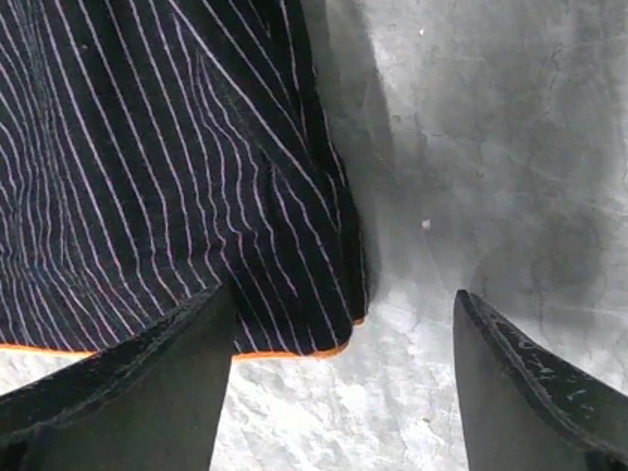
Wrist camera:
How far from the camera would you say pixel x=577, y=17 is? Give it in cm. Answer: 11.5
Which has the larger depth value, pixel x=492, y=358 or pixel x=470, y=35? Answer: pixel x=470, y=35
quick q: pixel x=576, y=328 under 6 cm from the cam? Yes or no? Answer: no
